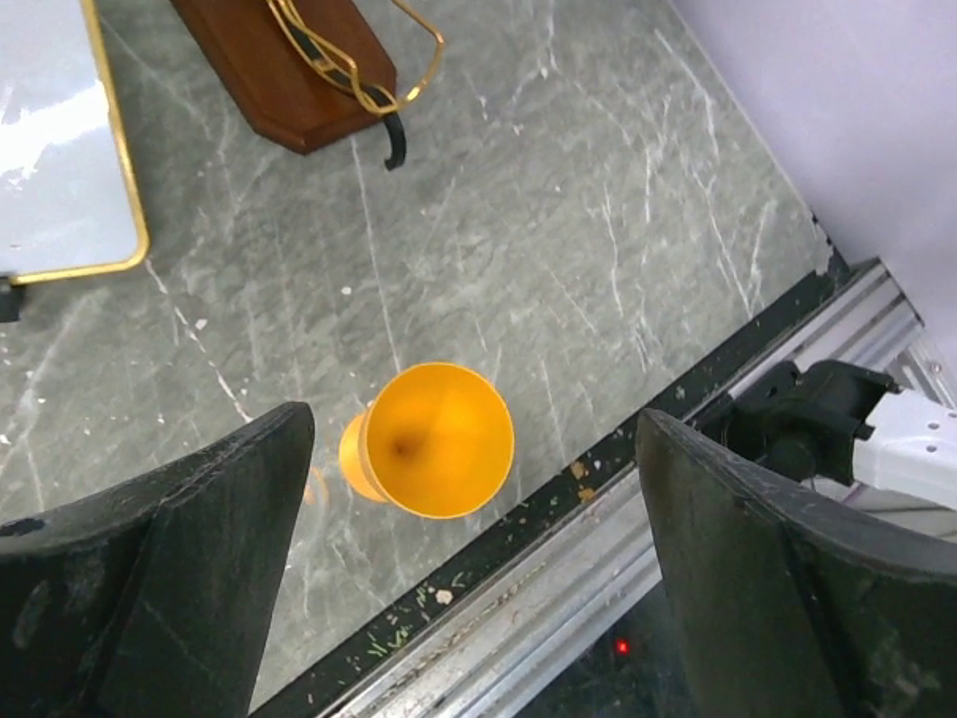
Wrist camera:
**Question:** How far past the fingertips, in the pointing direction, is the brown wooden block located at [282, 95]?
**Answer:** 38.9 centimetres from the fingertips.

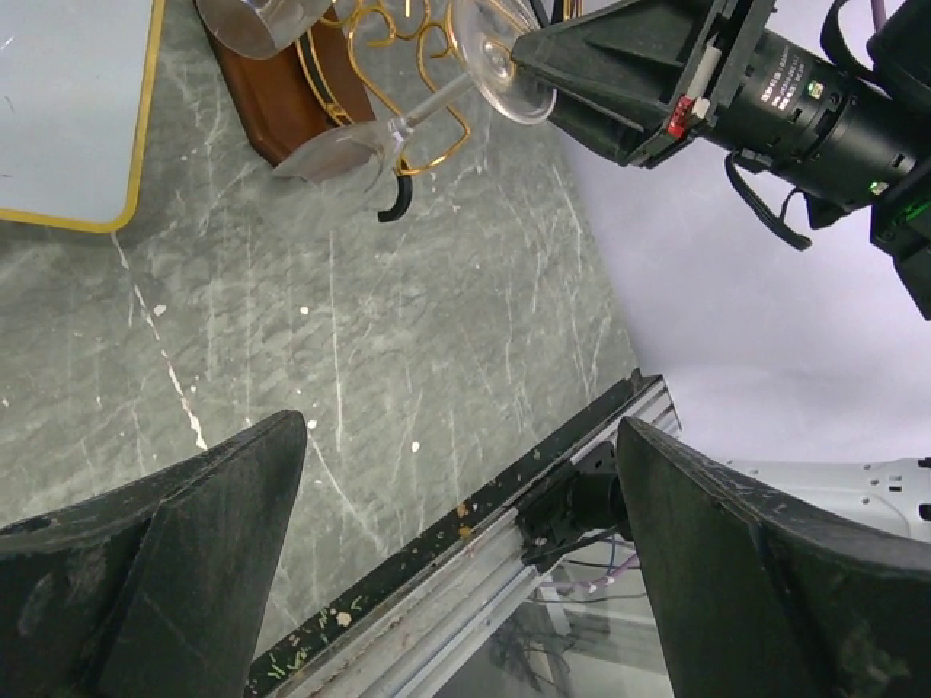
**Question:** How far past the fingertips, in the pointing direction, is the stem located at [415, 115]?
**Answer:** 21.3 centimetres from the fingertips.

